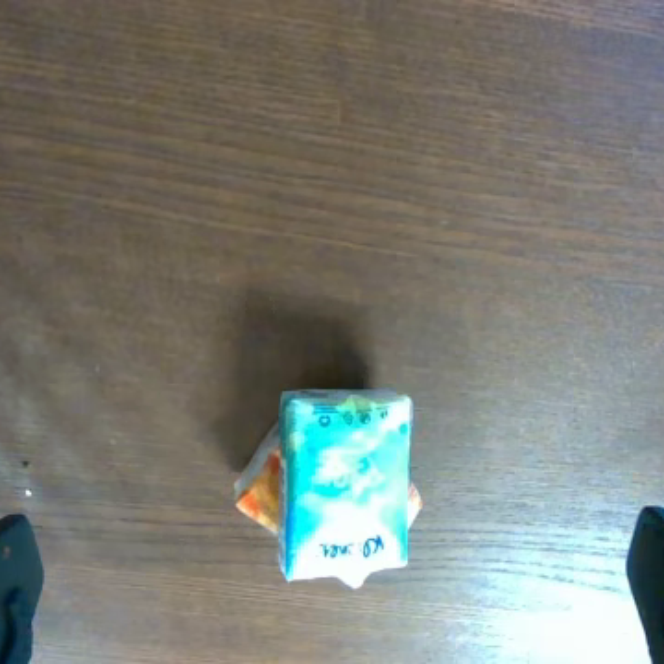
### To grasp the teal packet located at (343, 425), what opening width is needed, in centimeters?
It measures about 5.3 cm.

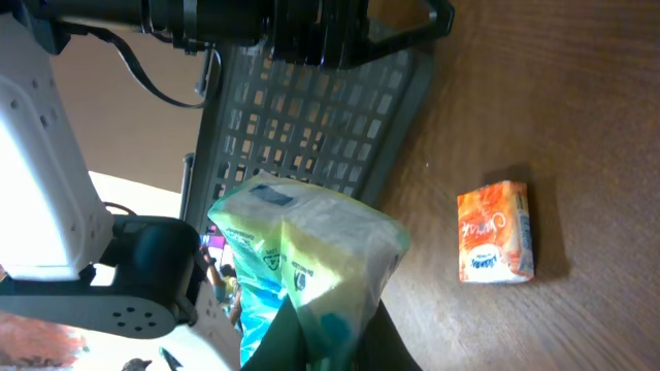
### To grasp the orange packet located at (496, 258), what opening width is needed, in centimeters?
It measures about 5.3 cm.

